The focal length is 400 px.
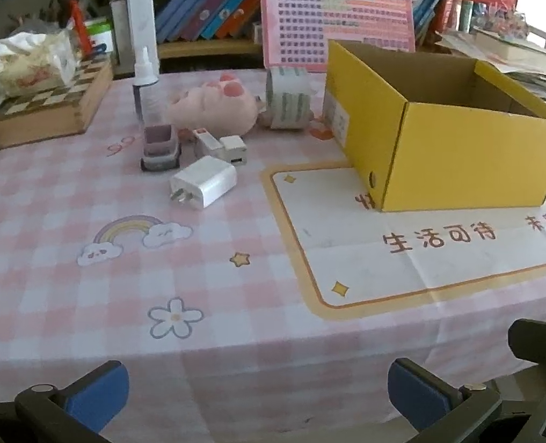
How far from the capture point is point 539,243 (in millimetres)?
370

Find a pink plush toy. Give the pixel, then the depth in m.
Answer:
(213, 108), 0.446 m

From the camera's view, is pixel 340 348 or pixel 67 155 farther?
pixel 67 155

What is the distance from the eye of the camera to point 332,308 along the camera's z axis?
0.293 meters

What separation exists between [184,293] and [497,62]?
71.3cm

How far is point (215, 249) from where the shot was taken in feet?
1.104

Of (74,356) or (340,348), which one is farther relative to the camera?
(340,348)

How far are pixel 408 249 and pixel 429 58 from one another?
12.62 inches

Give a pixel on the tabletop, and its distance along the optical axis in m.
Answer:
(237, 326), 0.276 m

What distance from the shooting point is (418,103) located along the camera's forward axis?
12.43 inches

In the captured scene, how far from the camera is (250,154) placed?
46.3 cm

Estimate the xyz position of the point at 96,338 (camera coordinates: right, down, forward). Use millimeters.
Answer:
(-126, 82, 259)

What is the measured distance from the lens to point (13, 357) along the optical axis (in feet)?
0.782

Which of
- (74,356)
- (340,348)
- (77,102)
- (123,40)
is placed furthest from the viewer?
(123,40)

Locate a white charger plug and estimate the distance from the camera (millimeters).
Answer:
[205, 181], 370 millimeters

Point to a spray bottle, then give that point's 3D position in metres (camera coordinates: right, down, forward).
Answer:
(145,85), at (-0.156, -0.173, 0.462)

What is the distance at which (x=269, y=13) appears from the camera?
2.230 ft

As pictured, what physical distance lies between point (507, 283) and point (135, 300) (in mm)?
321

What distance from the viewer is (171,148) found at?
1.374 feet

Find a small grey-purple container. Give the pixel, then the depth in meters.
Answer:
[159,148], 0.409 meters

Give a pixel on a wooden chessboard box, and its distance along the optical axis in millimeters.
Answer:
(53, 105), 481 millimeters

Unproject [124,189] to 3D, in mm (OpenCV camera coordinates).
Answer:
(-156, -37, 403)

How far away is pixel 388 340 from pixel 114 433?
245mm
